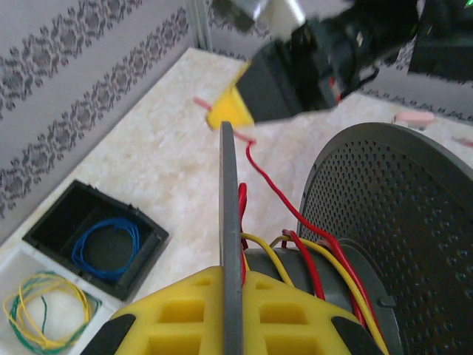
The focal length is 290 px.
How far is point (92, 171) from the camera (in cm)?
59.4
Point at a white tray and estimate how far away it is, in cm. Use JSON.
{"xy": [15, 259], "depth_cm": 42.5}
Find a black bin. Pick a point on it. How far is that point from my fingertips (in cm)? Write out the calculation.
Where the fingertips would meet: pixel (234, 286), depth: about 9.4 cm
Black bin: pixel (45, 225), depth: about 45.6 cm
Ahead = object depth - fingertip depth = 45.6 - 9.4 = 36.2 cm
Right of the fingertips: about -29.6 cm
Down from the fingertips: about 3.7 cm
Total distance = sqrt(ahead^2 + right^2 + down^2) = sqrt(36.2^2 + (-29.6)^2 + 3.7^2) = 46.9 cm
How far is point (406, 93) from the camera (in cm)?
65.1
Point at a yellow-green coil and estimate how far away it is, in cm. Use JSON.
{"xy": [45, 310], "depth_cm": 44.2}
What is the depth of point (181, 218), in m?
0.52
